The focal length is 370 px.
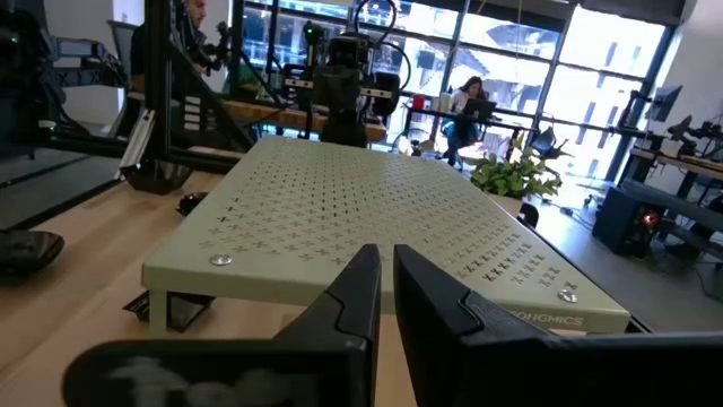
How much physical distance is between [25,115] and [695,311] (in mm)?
3408

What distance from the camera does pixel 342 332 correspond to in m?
0.059

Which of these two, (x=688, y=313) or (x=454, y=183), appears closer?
(x=454, y=183)

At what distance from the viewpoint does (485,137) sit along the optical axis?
164.12 inches

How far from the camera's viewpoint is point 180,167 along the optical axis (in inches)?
26.37

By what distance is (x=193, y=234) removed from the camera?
0.591ft

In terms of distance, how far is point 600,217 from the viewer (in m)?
3.402

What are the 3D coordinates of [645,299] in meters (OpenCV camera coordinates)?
(1.907, 0.642, 2.428)

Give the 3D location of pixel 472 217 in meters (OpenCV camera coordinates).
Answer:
(0.086, 0.011, 0.281)

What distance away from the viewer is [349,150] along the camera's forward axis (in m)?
0.439

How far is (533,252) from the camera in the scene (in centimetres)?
23.3

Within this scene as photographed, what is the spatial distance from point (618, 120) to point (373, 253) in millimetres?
5265

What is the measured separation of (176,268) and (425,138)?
166.54 inches

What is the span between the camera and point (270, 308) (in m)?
0.376

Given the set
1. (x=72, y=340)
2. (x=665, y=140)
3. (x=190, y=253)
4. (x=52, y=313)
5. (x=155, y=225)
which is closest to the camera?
(x=190, y=253)

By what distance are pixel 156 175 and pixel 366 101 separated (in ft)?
1.229

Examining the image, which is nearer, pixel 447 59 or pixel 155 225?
pixel 155 225

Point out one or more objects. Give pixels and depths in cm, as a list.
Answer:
- mat (362,204): 26.8 cm
